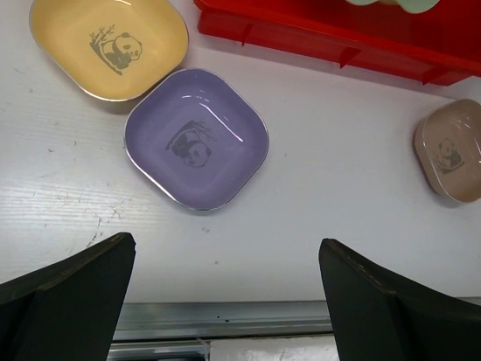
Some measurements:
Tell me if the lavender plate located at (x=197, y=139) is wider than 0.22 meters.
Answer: No
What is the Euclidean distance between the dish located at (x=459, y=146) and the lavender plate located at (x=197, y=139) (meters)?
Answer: 0.414
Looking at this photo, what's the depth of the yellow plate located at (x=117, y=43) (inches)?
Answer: 15.6
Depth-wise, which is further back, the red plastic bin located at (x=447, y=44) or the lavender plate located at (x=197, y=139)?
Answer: red plastic bin
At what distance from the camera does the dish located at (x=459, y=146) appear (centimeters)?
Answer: 53.3
